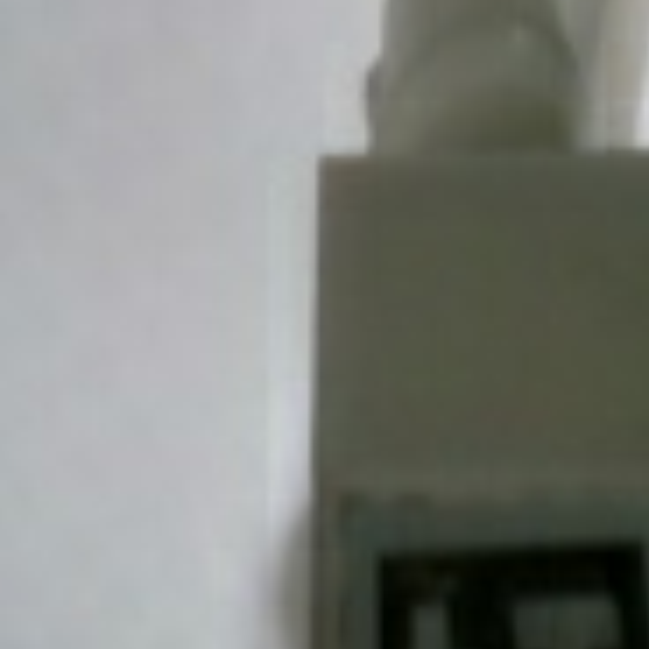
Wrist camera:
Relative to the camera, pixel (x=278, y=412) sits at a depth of 7.7 inches.
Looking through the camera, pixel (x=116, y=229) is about 7.4 inches away.
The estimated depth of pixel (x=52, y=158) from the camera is 7.2 inches.
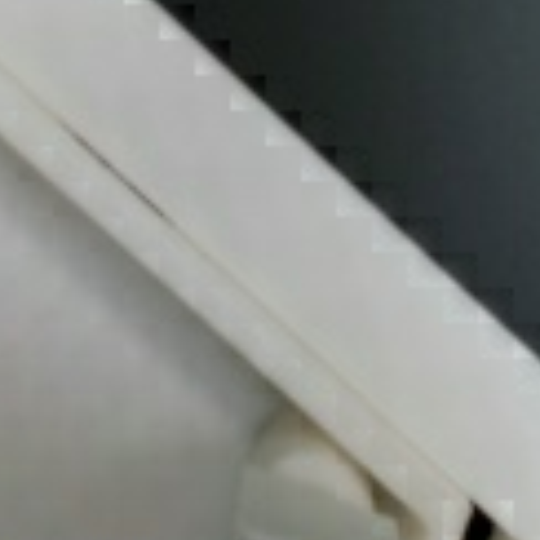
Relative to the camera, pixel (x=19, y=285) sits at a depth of 6.8 inches.
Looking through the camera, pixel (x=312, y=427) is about 5.9 inches away.
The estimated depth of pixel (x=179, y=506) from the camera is 6.7 inches.
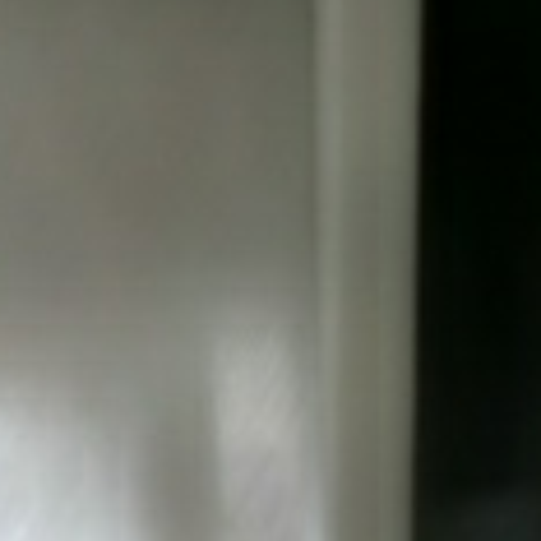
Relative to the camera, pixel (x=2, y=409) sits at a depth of 4.0 inches.
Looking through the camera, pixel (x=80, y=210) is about 3.8 inches away.
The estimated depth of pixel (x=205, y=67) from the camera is 3.7 inches.
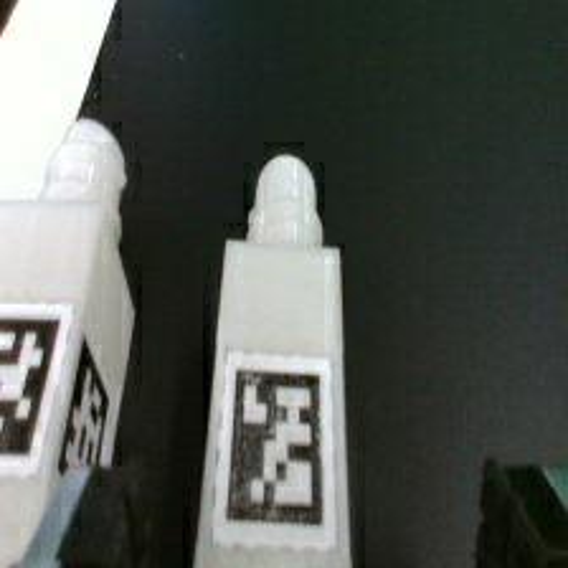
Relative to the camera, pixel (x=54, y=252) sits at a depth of 4.0 inches.
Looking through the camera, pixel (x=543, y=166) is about 6.5 inches away.
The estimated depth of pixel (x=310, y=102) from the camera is 6.9 inches.
